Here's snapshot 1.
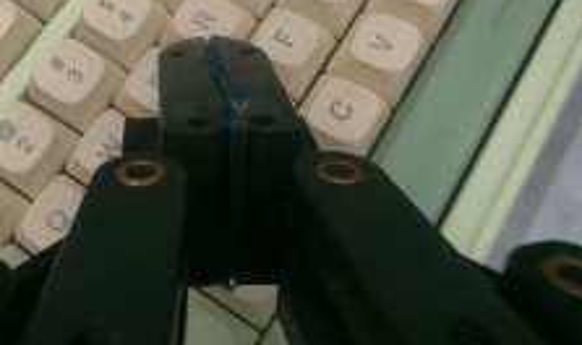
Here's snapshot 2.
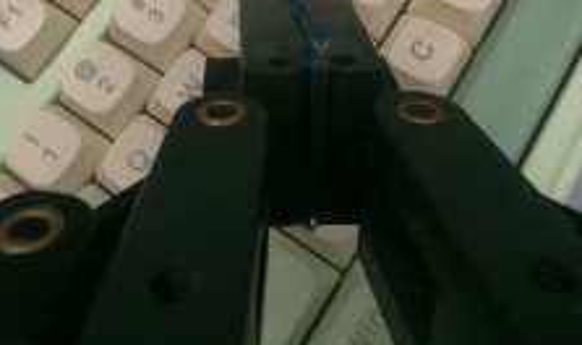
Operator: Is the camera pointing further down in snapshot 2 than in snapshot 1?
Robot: yes
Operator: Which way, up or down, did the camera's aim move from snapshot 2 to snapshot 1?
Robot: up
